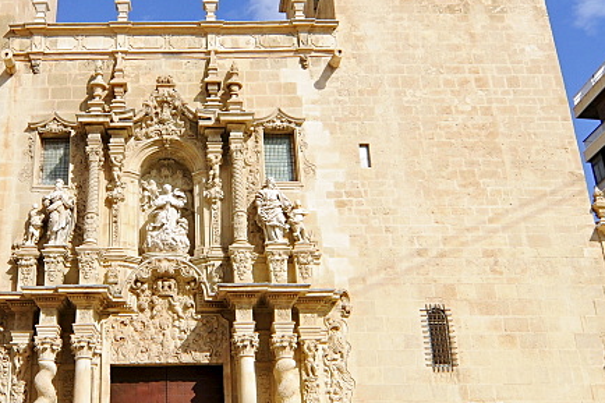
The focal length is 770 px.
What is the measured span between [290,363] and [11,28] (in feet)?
31.8

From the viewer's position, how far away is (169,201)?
15940mm

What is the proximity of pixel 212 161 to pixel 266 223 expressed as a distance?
78.4 inches

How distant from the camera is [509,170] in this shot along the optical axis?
682 inches

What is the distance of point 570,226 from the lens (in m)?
17.0

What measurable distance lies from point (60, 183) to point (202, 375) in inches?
191

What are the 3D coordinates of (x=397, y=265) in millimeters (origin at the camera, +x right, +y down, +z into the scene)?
(1870, 1288, 16067)

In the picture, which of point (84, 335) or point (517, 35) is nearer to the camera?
point (84, 335)

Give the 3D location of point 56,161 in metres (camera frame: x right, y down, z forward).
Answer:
(-5.29, -0.87, 16.09)

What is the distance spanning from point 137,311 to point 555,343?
8.15m

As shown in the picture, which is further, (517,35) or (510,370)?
(517,35)

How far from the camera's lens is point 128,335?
48.7 feet

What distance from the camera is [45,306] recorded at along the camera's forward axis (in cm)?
1414

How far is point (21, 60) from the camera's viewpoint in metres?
16.8

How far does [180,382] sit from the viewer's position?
15004 mm

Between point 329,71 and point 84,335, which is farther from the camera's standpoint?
point 329,71

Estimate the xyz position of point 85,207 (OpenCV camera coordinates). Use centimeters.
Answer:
(-446, 12, 1549)

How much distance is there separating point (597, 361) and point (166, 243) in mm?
8626

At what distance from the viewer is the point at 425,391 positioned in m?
15.2

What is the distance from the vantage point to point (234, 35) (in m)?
17.7

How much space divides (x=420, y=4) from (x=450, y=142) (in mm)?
3682
